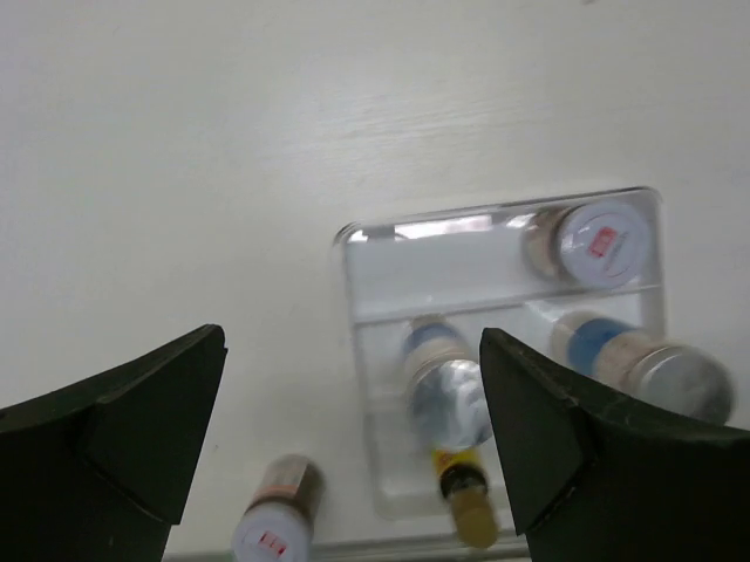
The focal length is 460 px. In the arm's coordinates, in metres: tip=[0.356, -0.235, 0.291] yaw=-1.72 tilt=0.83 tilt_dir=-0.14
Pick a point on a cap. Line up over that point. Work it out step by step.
Cap: pixel (472, 512)
Spot straight below the gripper: (367, 286)
Gap right in the picture ≈ 0.068 m
Gap up in the picture ≈ -0.131 m
Picture right, in the arm's axes = (cos(yaw), sin(yaw)) = (cos(-1.72), sin(-1.72)) = (-0.149, -0.989)
Picture up, in the arm's axes = (-sin(yaw), cos(yaw)) = (0.989, -0.149)
Move = gap right × picture right + gap up × picture up = 0.068 × (-0.149, -0.989) + (-0.131) × (0.989, -0.149) = (-0.140, -0.048) m
Target = tip + move = (0.356, -0.235) + (-0.140, -0.048) = (0.216, -0.283) m
Length of the move = √((-0.140)² + (-0.048)²) = 0.148 m
Already lined up (within 0.02 m)? 0.148 ≥ 0.02, so no
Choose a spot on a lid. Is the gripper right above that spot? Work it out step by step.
Lid: pixel (602, 240)
Spot straight below the gripper: (367, 286)
Gap right in the picture ≈ 0.166 m
Gap up in the picture ≈ 0.038 m
Picture right, in the arm's axes = (cos(yaw), sin(yaw)) = (cos(-1.72), sin(-1.72)) = (-0.149, -0.989)
Picture up, in the arm's axes = (-sin(yaw), cos(yaw)) = (0.989, -0.149)
Move = gap right × picture right + gap up × picture up = 0.166 × (-0.149, -0.989) + 0.038 × (0.989, -0.149) = (0.013, -0.170) m
Target = tip + move = (0.356, -0.235) + (0.013, -0.170) = (0.369, -0.405) m
Length of the move = √(0.013² + (-0.170)²) = 0.170 m
Lined up (within 0.02 m)? 0.170 ≥ 0.02, so no
